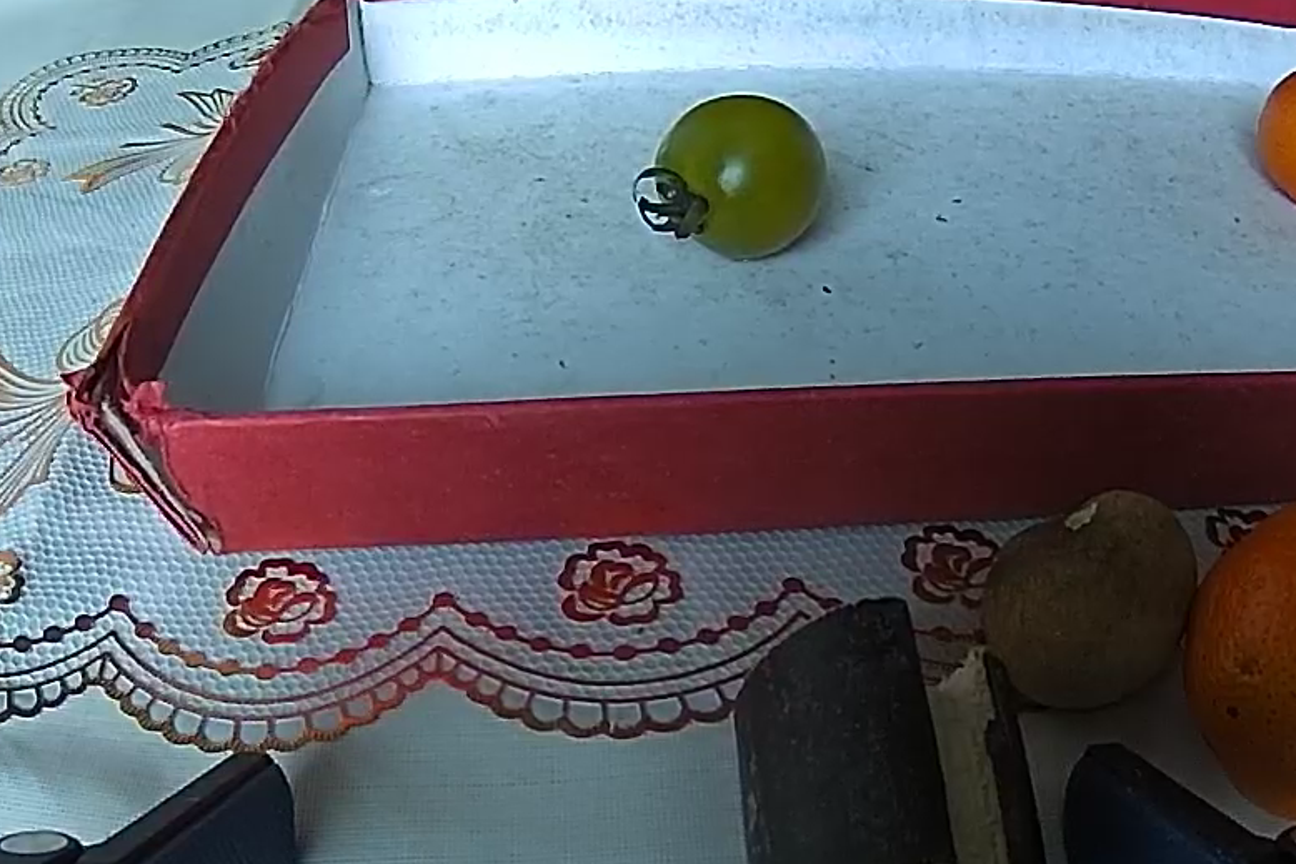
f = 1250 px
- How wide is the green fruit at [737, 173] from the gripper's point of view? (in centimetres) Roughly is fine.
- The estimated width of the green fruit at [737, 173] is 3 centimetres.
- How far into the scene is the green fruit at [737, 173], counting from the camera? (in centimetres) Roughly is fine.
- In this image, the depth of the green fruit at [737, 173] is roughly 24 centimetres.
